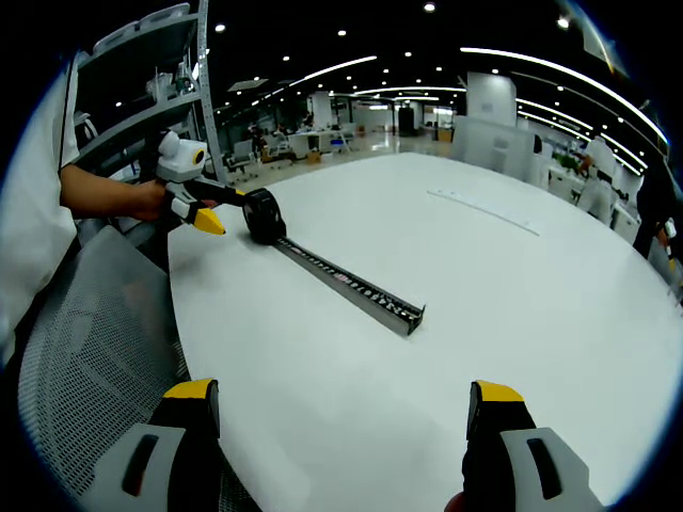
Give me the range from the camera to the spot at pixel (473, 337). roughly 17.5 cm
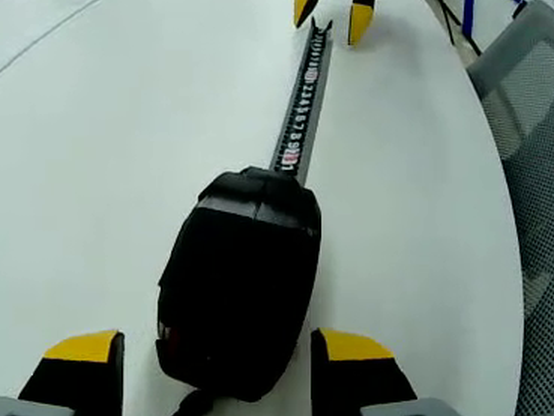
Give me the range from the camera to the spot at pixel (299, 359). roughly 14.4 cm
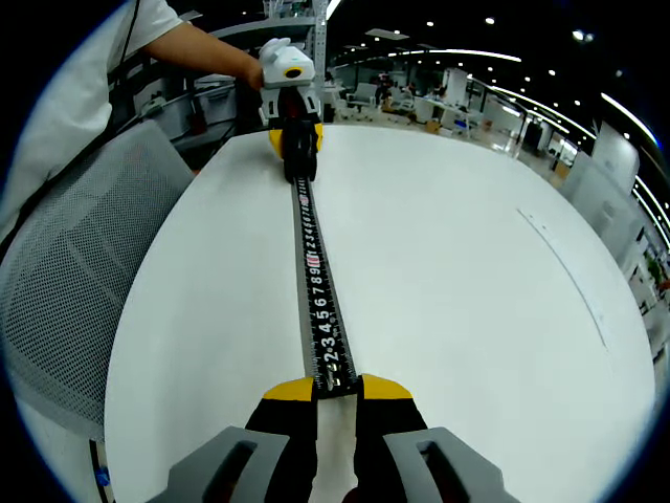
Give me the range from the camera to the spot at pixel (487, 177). roughly 36.6 cm
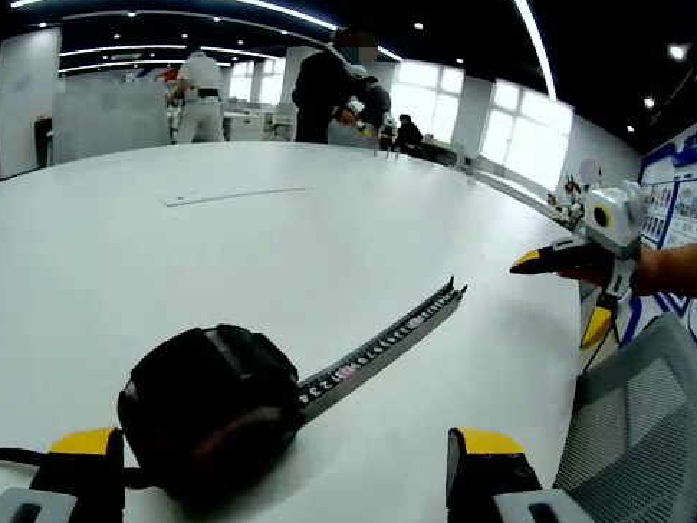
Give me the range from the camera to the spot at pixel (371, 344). roughly 24.2 cm
